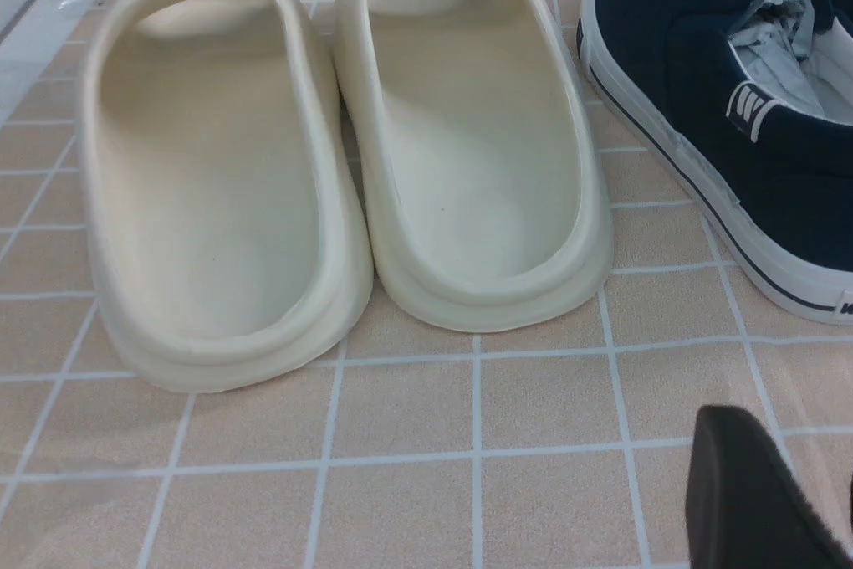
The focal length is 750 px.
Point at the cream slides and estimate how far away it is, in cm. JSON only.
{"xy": [475, 134], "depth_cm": 38.9}
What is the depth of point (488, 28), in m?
0.423
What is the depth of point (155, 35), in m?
0.381
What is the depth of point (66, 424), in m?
0.302
